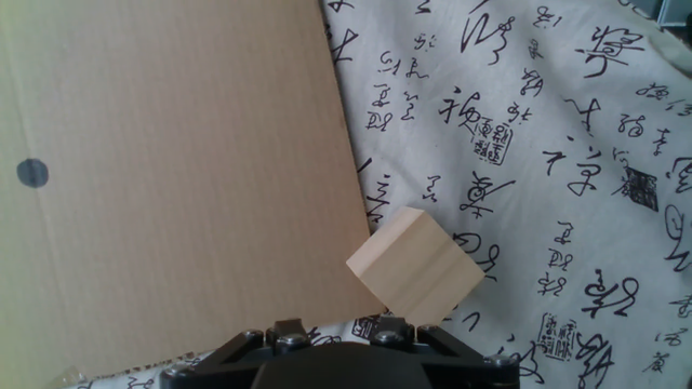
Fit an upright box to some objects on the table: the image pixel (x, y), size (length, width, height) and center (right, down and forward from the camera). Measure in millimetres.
1. wooden block: [410, 264], [66, 58, 62], [45, 48, 336] mm

